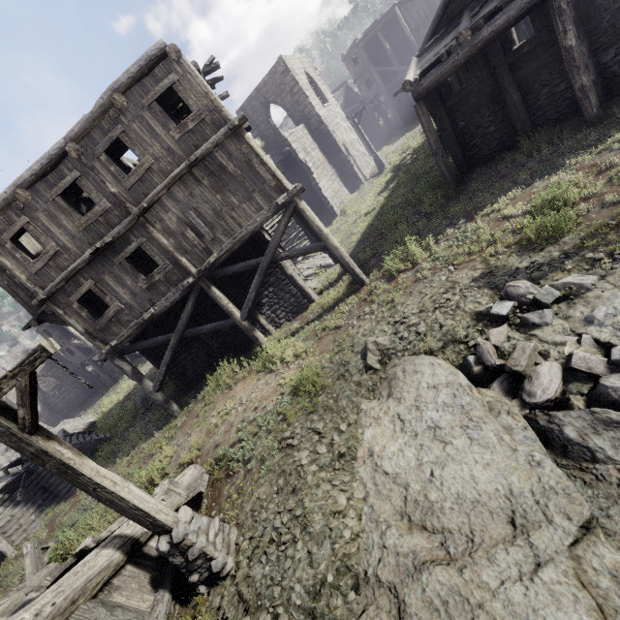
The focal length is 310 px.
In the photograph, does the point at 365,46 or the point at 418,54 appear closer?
the point at 418,54

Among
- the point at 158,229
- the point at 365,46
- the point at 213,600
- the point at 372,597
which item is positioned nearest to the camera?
the point at 372,597

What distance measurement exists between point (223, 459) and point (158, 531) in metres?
2.91

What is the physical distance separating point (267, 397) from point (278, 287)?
6.00 metres

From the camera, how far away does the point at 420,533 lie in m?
4.34

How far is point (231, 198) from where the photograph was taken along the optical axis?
11.0 metres

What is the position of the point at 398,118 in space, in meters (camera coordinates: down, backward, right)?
(-22.76, -36.88, 10.54)

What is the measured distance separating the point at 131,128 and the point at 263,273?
6272 mm

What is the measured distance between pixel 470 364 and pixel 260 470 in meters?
5.06

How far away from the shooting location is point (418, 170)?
20.0 m

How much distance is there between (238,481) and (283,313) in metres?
8.56

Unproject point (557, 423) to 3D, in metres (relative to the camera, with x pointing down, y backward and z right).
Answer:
(1.72, -4.68, 3.73)

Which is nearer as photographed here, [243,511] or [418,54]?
[243,511]

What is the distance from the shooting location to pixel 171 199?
1070cm

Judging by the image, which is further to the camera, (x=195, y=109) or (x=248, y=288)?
(x=248, y=288)

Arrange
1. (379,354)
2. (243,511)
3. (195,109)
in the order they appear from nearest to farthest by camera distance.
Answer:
(243,511)
(379,354)
(195,109)

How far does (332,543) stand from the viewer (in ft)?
15.8

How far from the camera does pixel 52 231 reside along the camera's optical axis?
1057 centimetres

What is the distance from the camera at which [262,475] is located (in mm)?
6816

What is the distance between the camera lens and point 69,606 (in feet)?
14.2

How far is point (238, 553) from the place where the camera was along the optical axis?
18.4 ft

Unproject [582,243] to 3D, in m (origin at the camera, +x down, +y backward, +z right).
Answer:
(-1.44, -6.73, 5.92)

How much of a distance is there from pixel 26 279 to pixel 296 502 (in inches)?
467
